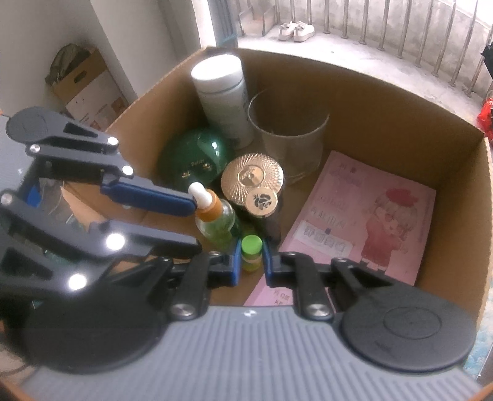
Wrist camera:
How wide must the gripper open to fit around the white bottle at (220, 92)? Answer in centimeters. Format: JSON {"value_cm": 4.9}
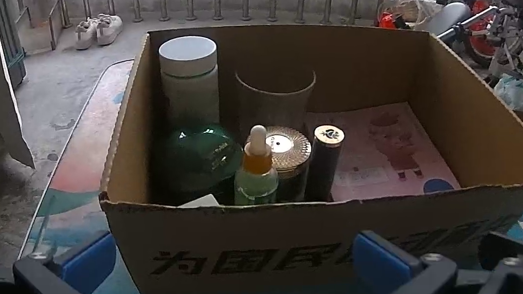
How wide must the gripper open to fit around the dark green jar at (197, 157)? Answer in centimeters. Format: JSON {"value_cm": 6.8}
